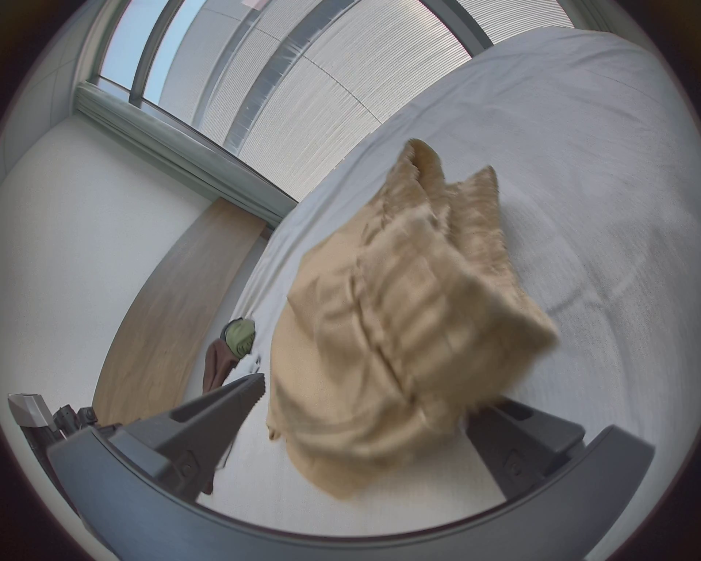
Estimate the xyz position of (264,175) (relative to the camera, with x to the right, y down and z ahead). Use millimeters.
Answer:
(-562, -688, 1083)

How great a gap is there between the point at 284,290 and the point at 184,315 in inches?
28.65

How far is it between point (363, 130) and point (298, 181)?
1.655 feet

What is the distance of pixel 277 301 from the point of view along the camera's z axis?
0.40 metres

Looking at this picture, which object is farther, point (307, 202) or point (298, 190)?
point (298, 190)

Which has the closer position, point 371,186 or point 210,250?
point 371,186

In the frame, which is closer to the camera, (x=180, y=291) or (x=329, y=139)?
(x=180, y=291)

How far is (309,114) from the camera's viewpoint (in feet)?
2.61

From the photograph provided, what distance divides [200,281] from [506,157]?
1.16 metres

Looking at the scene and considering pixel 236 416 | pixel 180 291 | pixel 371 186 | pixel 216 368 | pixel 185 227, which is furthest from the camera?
pixel 185 227

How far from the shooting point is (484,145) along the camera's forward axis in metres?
0.15

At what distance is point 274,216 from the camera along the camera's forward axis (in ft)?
3.90

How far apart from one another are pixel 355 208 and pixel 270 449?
37.5 centimetres

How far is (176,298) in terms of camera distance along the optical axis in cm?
70.8

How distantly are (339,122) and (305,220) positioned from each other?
0.67m

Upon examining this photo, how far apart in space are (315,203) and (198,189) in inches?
40.54

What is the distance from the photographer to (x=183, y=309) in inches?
28.10

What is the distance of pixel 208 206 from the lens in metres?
1.06

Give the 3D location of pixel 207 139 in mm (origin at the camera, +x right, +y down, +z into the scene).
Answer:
(-925, -916, 864)

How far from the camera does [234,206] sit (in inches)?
44.20

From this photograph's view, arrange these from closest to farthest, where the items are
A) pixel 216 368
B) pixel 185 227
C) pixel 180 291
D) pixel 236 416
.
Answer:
pixel 236 416, pixel 216 368, pixel 180 291, pixel 185 227

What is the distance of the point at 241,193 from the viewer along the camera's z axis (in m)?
1.03

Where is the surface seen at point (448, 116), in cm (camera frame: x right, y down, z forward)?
(17.3, -28.8, 24.2)
